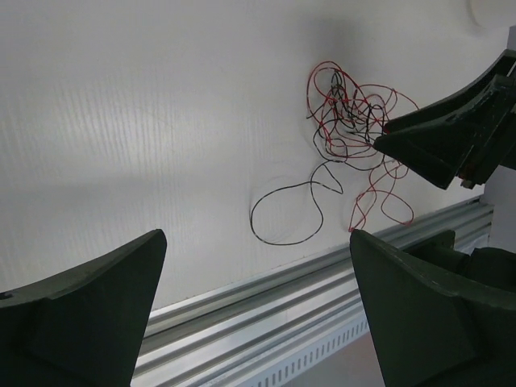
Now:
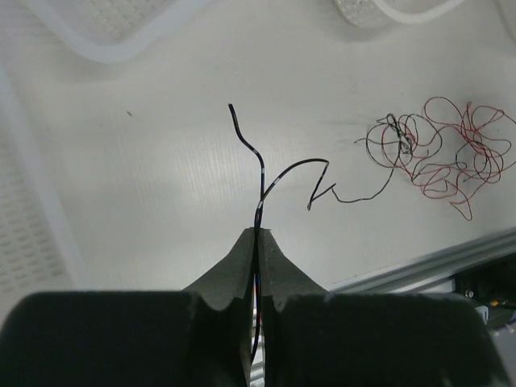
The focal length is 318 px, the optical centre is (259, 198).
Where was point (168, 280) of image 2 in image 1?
[35, 262]
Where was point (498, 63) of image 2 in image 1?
[457, 34]
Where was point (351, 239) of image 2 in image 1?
[304, 211]
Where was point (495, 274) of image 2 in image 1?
[424, 255]
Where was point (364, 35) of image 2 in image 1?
out of view
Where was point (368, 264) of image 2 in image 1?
[318, 242]
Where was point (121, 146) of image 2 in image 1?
out of view
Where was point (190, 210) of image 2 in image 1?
[83, 145]
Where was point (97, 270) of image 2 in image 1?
out of view
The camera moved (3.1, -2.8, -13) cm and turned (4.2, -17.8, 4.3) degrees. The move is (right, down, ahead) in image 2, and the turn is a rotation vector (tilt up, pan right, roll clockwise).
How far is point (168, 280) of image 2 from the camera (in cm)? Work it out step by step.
In image 1: (35, 262)
Lens distortion: small
With the camera's turn undone = (35, 262) rotated by (-4.2, 17.8, -4.3) degrees = (162, 287)
Disparity in y = 287 - 280 = 7 px, too small to triangulate
Depth by eye ~ 38.9 cm
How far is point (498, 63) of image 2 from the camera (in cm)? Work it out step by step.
In image 1: (457, 34)
Lens distortion: small
With the camera's turn undone = (457, 34) rotated by (-4.2, 17.8, -4.3) degrees = (602, -2)
Disparity in x = 602 - 498 = 104 px
Pixels from centre = 602 - 259 = 343 px
Depth = (focal length * move right - pixels from centre * move ahead) / disparity = (318 * 3.1 - 343 * (-13)) / 104 = (985.8 - (-4459)) / 104 = 5444.8 / 104 = 52.4 cm
